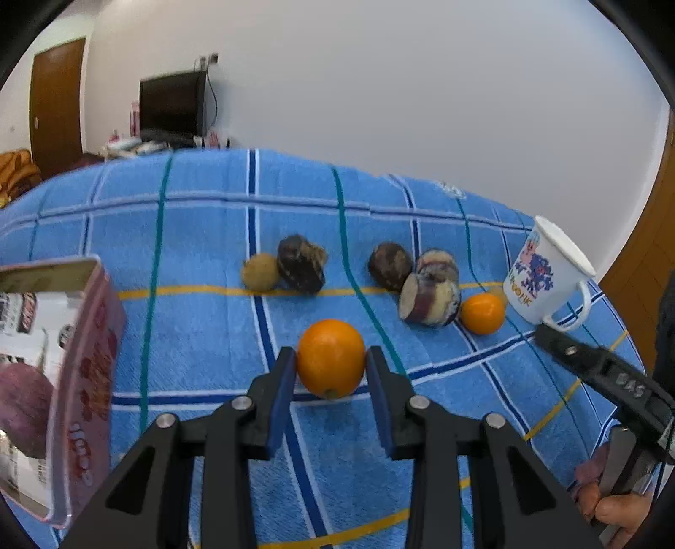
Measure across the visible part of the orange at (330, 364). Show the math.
Physical size ≈ 3.9 cm
Endpoints: (330, 319), (330, 399)
Size in pixels = 399 − 319 = 80 px
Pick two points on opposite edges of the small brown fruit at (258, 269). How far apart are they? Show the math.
Physical size ≈ 2.6 cm
Endpoints: (256, 254), (263, 291)
Size in pixels = √((263 − 256)² + (291 − 254)²) = 38 px
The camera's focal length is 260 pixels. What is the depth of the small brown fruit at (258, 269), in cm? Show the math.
Distance from the camera = focal length × physical size ÷ size in pixels = 260 × 2.6 ÷ 38 = 17.8 cm
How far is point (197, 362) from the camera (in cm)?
12.9
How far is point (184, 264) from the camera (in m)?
0.171
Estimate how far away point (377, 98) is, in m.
0.894
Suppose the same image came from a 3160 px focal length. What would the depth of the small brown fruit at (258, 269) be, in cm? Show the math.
Distance from the camera = focal length × physical size ÷ size in pixels = 3160 × 2.6 ÷ 38 = 216.2 cm
